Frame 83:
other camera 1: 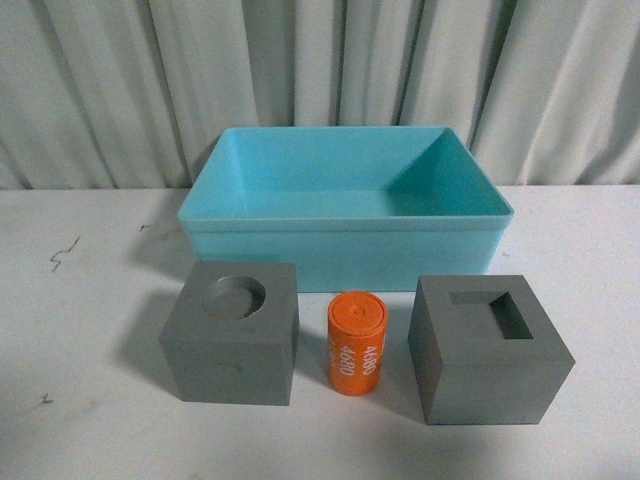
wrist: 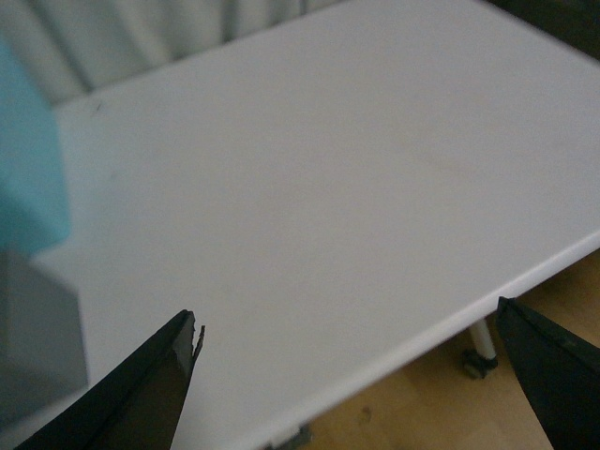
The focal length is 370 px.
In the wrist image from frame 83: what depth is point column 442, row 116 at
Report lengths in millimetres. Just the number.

421

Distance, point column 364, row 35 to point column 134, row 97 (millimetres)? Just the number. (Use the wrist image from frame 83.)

329

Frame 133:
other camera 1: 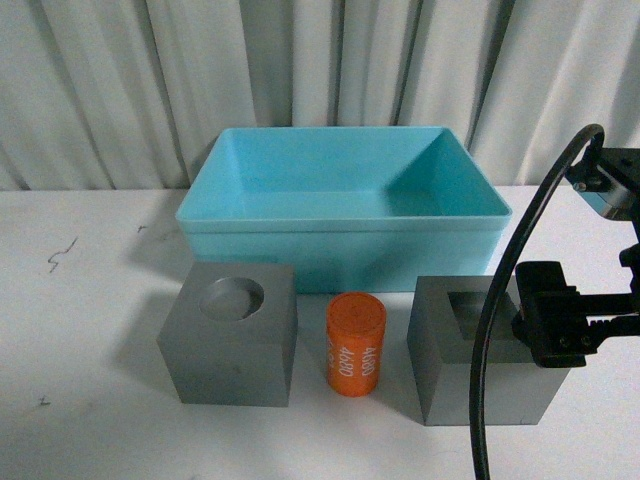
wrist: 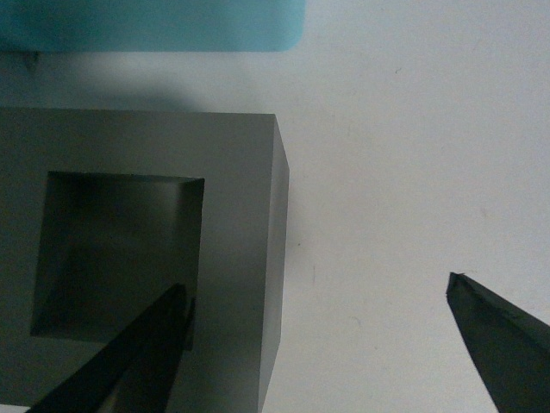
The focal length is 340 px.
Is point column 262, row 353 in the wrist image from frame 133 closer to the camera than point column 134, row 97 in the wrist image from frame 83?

yes

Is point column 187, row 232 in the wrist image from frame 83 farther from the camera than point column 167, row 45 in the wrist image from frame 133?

yes

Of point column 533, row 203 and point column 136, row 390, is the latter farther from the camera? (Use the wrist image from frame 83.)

no

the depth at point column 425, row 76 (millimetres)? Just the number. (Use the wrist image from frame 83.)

465

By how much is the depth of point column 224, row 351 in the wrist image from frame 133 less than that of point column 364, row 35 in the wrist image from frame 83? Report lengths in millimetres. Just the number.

429

